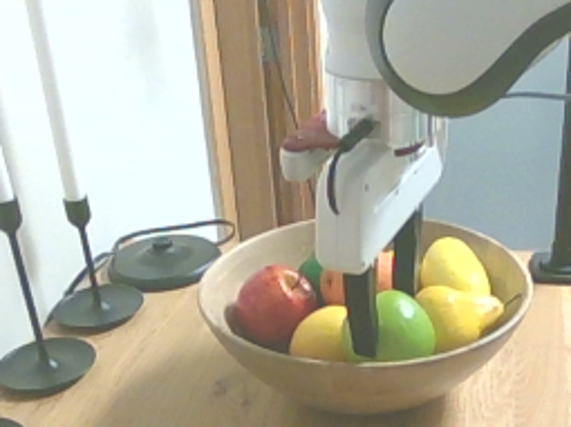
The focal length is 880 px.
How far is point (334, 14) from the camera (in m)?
0.598
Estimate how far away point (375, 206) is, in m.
0.629
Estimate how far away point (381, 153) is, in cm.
62.7
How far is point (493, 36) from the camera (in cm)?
47.0
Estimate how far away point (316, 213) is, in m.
0.614
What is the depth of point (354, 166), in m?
0.605
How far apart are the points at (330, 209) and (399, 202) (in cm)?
8.8
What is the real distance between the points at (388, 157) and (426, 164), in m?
0.096
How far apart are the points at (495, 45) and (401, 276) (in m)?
0.321
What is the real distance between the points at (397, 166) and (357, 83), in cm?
7.9
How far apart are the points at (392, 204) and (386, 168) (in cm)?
3.6
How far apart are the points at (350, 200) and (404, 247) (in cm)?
16.9
